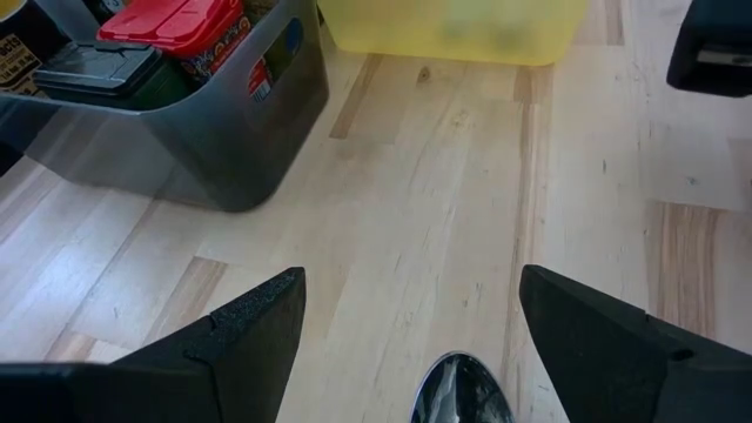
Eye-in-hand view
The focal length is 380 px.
The sideways and vertical offset from the gripper's axis to the shiny metal spoon @ (x=461, y=395) is 1.8 cm to the right and 4.6 cm down.
Measured against the claw, the red lid @ (x=181, y=25) lies left.
For the jaws to point directly at the red lid @ (x=181, y=25), the camera frame direction is up.
